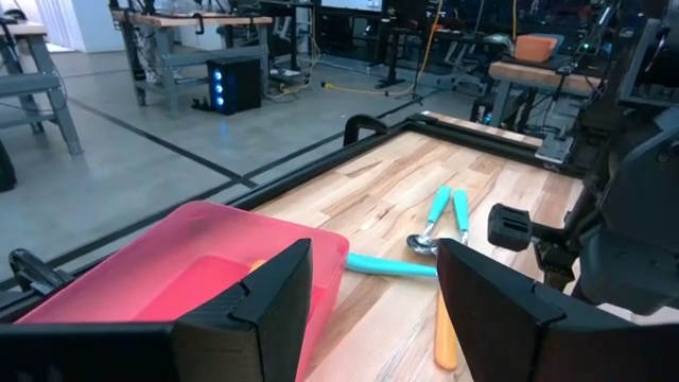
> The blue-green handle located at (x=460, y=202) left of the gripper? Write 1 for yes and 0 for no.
0
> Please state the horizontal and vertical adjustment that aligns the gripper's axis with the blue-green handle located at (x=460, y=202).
Move the gripper 16.7 cm right and 13.3 cm down.
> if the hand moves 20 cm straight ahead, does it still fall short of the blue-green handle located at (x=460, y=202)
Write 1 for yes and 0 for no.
1
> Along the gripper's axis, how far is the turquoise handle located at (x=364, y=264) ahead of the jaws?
Looks like 24.2 cm.
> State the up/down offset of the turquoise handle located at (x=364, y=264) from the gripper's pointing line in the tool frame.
15.2 cm down in the tool frame.
